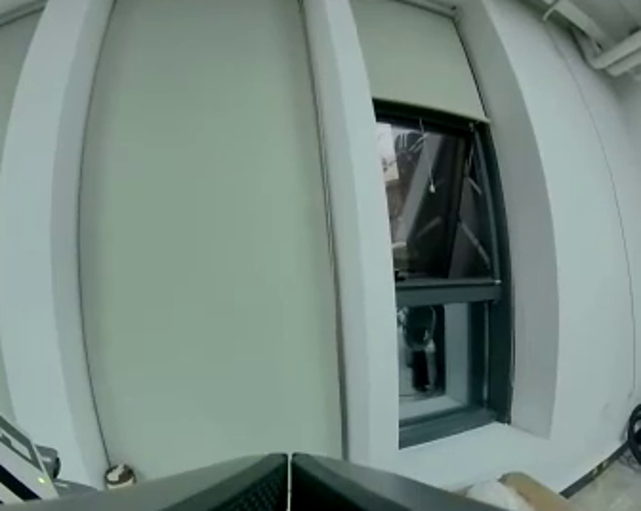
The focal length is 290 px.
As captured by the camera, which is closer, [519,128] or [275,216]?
[275,216]

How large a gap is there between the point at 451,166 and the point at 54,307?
5.520ft

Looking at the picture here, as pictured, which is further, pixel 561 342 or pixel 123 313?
pixel 561 342

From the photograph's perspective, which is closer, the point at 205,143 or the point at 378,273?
the point at 378,273

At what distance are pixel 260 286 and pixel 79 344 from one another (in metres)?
0.571

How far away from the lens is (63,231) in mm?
662

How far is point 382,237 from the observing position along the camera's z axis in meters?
0.785

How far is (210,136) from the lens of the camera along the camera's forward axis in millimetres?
900

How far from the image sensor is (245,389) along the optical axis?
76.8cm

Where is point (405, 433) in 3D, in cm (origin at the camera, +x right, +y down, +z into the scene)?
(38.2, 74.1, 105.6)

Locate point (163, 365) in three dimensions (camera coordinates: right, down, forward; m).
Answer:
(-0.460, 0.304, 0.720)

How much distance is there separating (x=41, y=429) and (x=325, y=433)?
0.870 meters

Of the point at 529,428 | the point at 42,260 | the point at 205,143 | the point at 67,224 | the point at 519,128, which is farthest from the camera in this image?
the point at 519,128

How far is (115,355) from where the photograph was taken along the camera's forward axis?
2.254 ft

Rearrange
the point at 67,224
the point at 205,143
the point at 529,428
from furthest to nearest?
the point at 529,428 → the point at 205,143 → the point at 67,224

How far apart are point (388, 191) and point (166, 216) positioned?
0.908 m

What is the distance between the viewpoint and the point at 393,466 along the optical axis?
2.221 ft

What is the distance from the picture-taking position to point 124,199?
2.587 ft

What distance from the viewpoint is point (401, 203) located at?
52.10 inches

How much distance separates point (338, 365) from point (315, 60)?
1.086m

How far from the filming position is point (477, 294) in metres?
1.206

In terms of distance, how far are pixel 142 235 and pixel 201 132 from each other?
384 mm

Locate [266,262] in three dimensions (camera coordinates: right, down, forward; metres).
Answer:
(-0.163, 0.017, 0.866)
